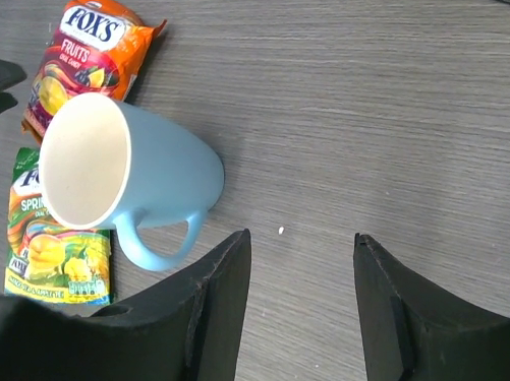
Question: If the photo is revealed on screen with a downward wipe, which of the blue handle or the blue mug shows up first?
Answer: The blue mug.

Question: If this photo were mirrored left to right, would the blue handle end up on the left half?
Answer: No.

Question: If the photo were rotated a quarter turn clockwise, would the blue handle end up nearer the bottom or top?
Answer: Top.

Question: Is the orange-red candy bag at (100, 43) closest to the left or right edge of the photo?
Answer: Left.

